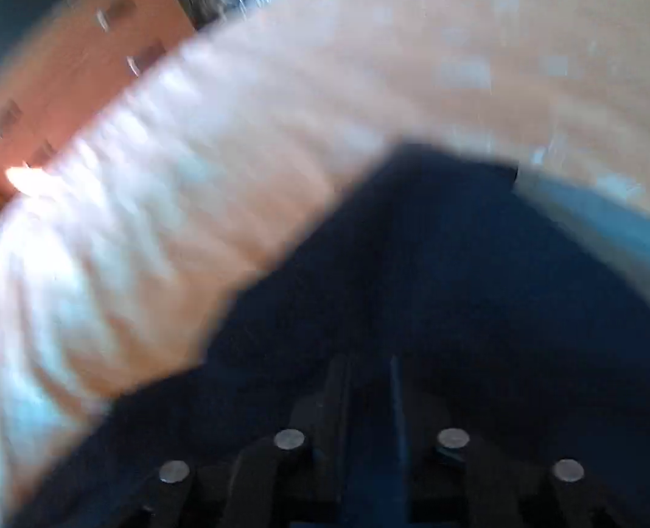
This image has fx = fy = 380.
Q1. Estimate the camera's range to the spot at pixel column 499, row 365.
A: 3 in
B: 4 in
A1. B

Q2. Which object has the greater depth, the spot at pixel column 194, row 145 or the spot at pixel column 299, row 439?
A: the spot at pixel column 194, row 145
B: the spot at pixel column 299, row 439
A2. A

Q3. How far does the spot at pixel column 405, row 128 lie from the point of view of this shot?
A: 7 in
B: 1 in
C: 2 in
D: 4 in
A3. A

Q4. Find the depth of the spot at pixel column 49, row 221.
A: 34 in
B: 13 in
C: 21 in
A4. B

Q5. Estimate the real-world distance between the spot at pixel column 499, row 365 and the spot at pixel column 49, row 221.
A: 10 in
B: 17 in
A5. B

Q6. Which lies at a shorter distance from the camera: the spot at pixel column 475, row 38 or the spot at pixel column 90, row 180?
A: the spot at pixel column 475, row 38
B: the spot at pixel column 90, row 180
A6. A

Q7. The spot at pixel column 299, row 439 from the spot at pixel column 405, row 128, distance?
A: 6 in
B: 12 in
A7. A

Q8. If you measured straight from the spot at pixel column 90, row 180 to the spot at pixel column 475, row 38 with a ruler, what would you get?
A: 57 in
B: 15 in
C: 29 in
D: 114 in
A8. B

